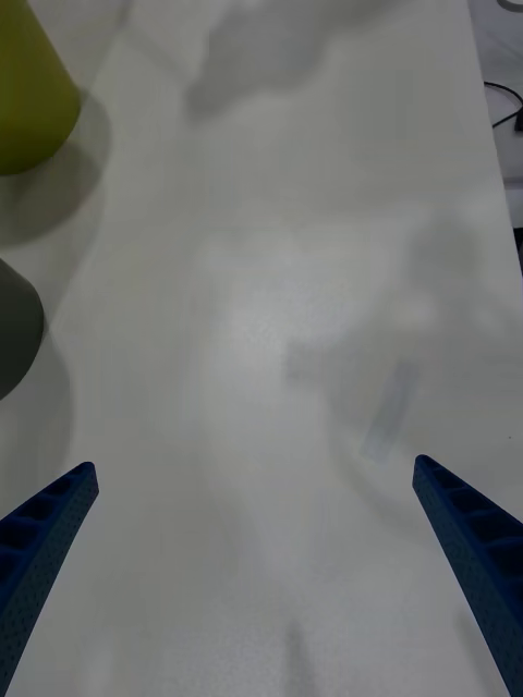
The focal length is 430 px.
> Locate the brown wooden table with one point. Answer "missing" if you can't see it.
missing
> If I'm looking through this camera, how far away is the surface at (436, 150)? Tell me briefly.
15.1in.
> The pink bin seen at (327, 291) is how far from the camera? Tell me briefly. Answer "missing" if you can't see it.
missing
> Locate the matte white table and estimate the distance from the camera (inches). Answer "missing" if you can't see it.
(271, 273), 15.1in
